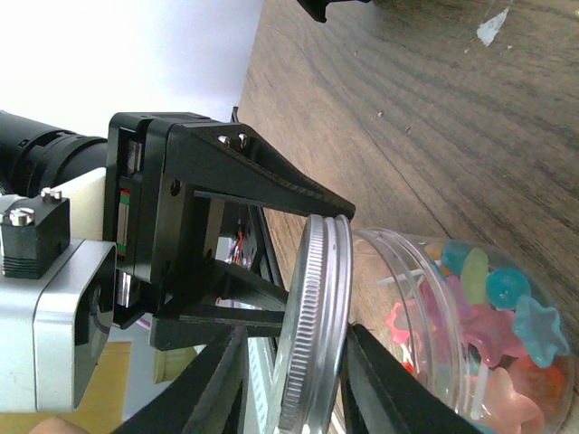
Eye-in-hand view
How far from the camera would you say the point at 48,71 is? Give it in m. approx. 0.607 m
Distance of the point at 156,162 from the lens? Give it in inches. approx. 5.3 in
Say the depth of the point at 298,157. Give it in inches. approx. 14.0 in
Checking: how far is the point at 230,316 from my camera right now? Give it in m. approx. 0.165 m
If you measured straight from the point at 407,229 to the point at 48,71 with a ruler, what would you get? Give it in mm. approx. 688 mm
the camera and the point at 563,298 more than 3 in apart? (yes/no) yes
